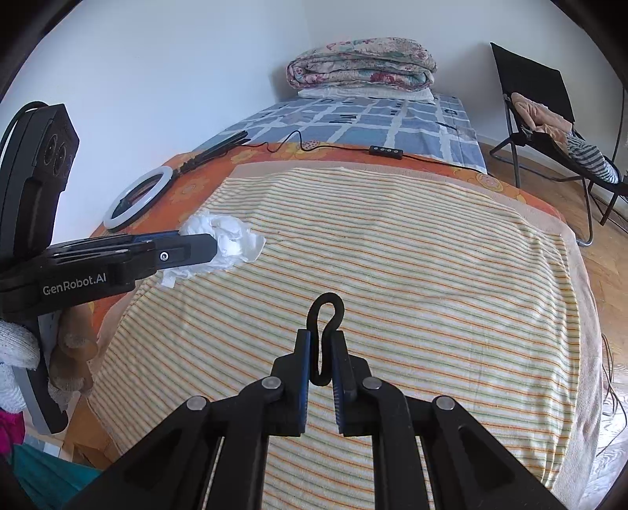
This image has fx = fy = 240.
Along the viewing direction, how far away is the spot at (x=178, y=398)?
186 mm.
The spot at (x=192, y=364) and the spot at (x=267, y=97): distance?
1355 mm.
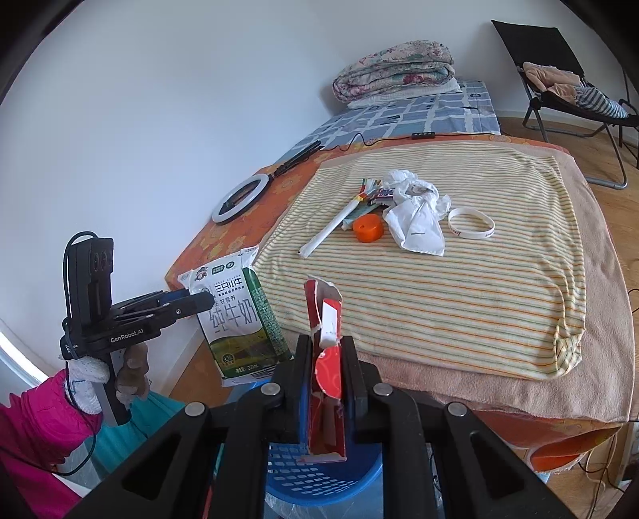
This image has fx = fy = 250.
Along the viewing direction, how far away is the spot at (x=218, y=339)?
240 mm.
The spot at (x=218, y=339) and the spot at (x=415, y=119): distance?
969 mm.
